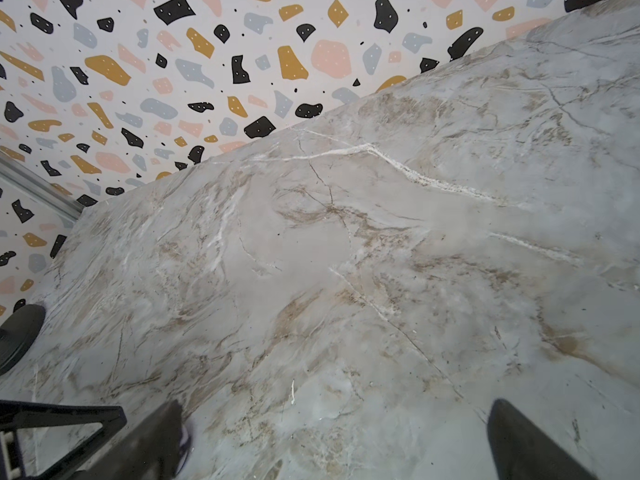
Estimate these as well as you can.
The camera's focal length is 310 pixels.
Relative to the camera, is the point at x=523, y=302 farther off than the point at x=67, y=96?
no
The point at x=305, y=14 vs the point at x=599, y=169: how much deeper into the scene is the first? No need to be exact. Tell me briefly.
Around 0.17 m deeper.
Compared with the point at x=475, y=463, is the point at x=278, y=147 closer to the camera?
no
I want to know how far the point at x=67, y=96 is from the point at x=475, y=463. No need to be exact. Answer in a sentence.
My estimate is 0.74 m.
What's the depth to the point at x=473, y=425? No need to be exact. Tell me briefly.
0.21 m or so.
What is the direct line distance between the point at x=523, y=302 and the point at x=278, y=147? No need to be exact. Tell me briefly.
About 0.40 m.
